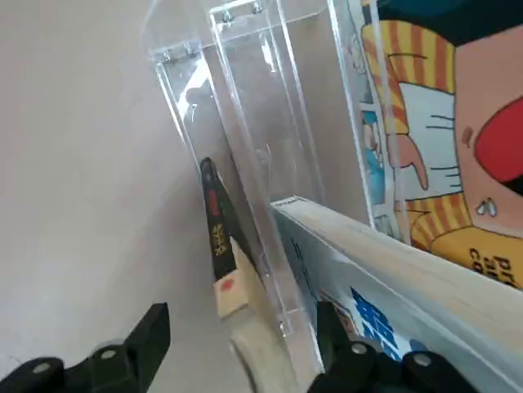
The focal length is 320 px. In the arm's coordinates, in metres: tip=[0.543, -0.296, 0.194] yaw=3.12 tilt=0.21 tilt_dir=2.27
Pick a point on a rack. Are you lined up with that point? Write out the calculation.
Rack: pixel (261, 163)
Going straight down, the gripper lands at: (245, 308)
Offset right in the picture ≈ 0.033 m
Offset up in the picture ≈ 0.041 m
Picture right, in the arm's axes = (cos(yaw), sin(yaw)) = (cos(3.12), sin(3.12)) = (-1.000, 0.022)
Picture up, in the arm's axes = (-sin(yaw), cos(yaw)) = (-0.022, -1.000)
Move = offset right · picture right + offset up · picture up = 0.033 · (-1.000, 0.022) + 0.041 · (-0.022, -1.000) = (-0.034, -0.040) m
Goal = tip + move = (0.543, -0.296) + (-0.034, -0.040) = (0.509, -0.336) m
Distance to move = √((-0.034)² + (-0.040)²) = 0.052 m
Lined up (within 0.02 m)? 0.052 ≥ 0.02, so no
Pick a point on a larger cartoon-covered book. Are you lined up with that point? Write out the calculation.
Larger cartoon-covered book: pixel (434, 163)
Going straight down, the gripper lands at: (245, 308)
Offset right in the picture ≈ 0.072 m
Offset up in the picture ≈ 0.075 m
Picture right, in the arm's axes = (cos(yaw), sin(yaw)) = (cos(3.12), sin(3.12)) = (-1.000, 0.022)
Picture up, in the arm's axes = (-sin(yaw), cos(yaw)) = (-0.022, -1.000)
Move = offset right · picture right + offset up · picture up = 0.072 · (-1.000, 0.022) + 0.075 · (-0.022, -1.000) = (-0.074, -0.073) m
Goal = tip + move = (0.543, -0.296) + (-0.074, -0.073) = (0.469, -0.369) m
Distance to move = √((-0.074)² + (-0.073)²) = 0.104 m
Lined up (within 0.02 m)? 0.104 ≥ 0.02, so no
